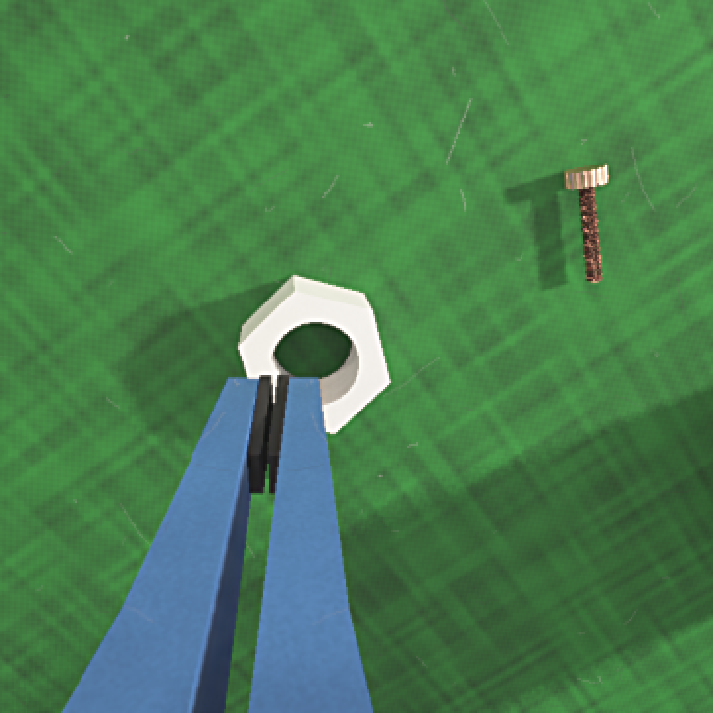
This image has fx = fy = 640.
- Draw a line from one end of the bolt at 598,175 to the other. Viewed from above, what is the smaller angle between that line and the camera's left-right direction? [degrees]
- 79 degrees
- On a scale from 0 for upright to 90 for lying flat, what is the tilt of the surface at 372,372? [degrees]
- 90 degrees
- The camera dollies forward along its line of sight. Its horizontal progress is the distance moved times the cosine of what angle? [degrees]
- 70 degrees
